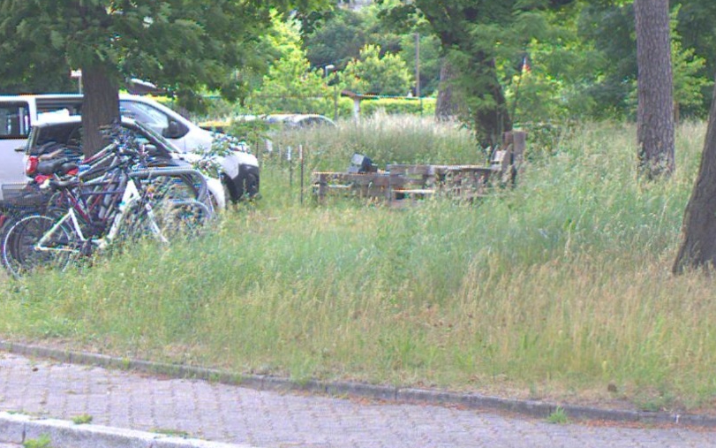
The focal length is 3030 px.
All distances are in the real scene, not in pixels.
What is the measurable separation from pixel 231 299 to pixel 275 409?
3435 millimetres

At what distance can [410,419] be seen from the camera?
14704 millimetres

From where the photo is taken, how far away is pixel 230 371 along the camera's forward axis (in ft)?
53.4

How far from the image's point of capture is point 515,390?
14.9 m

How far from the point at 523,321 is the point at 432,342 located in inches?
65.1

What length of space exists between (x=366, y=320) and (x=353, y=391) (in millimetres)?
1841

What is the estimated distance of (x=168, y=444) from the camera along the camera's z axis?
45.7 feet

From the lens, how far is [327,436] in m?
14.0

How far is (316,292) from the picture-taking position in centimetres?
1935

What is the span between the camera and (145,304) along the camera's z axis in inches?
772

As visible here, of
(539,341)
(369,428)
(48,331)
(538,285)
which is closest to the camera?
(369,428)

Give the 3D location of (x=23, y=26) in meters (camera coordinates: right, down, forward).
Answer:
(-3.70, -2.18, 33.37)

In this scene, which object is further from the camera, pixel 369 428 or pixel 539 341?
pixel 539 341

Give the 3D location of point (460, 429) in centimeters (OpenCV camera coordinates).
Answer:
(48, 95, 1416)

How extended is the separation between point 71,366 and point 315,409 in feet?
8.86

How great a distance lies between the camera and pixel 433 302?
763 inches

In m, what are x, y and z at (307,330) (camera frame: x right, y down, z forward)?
(-0.28, 0.60, 17.10)

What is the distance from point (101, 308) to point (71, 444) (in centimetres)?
562

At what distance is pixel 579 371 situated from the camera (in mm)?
15227

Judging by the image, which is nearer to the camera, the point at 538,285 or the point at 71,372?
the point at 71,372

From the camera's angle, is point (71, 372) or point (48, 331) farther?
point (48, 331)

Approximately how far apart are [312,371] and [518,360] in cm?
112

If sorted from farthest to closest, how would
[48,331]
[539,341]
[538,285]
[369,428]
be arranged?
[538,285]
[48,331]
[539,341]
[369,428]
